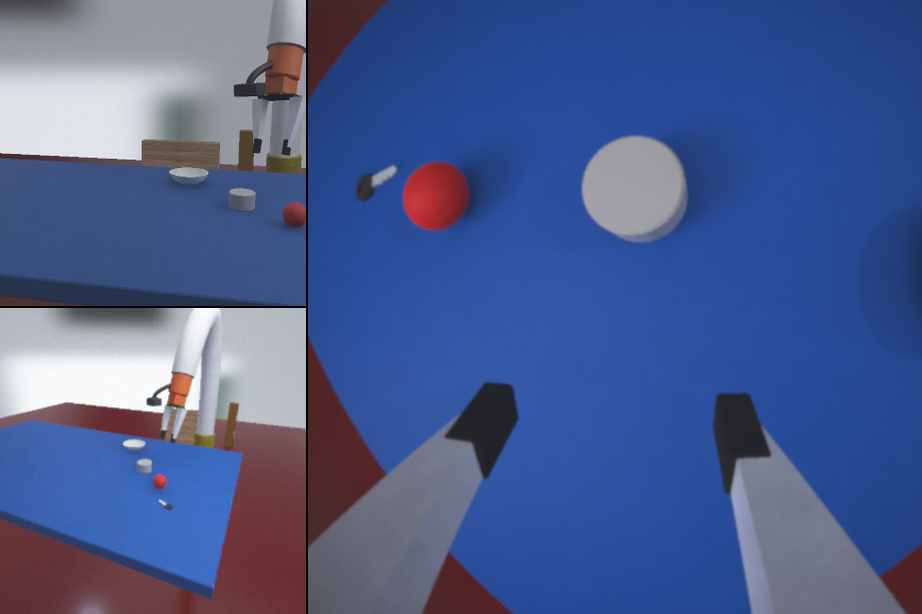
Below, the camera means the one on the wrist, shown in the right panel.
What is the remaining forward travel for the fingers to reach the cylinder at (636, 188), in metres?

0.079 m.

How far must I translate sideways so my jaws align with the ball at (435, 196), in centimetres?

10.4 cm left.

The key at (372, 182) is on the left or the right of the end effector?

Left.

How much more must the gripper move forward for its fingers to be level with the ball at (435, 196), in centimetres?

8.7 cm.

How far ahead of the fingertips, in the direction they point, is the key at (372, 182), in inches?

5.3 in.

